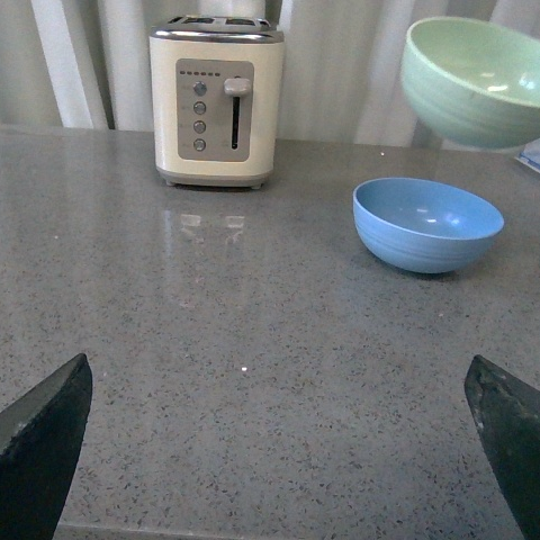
Lateral offset direction of the blue bowl @ [431, 213] relative to the TCP: left or right? Format: JSON -> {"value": "right"}
How far should you strafe to line up with the green bowl @ [464, 101] (mm)? No need to be exact. Format: JSON Count left as positive. -> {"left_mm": -154}
How far ahead of the fingertips, along the gripper's axis, is the blue bowl @ [431, 213] (mm)? No need to be exact. Format: JSON -> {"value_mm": 359}
Distance of the green bowl @ [464, 101] from the lens (mm)? No need to be exact. Format: JSON -> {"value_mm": 312}
